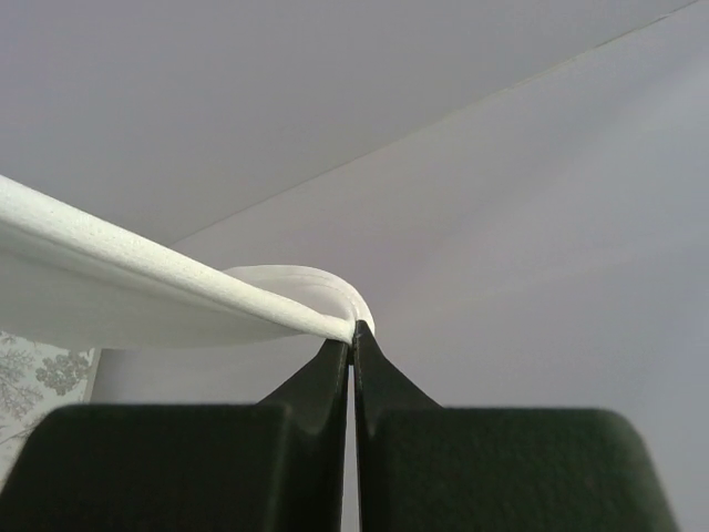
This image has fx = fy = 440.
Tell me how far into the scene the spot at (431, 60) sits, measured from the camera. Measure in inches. 18.1 inches
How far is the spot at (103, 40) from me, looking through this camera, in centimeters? 41.5 centimeters
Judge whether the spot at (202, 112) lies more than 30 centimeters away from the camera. yep
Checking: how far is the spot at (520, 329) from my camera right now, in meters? 0.376 meters
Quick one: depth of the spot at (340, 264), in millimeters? 511 millimeters
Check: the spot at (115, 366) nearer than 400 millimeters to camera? nope
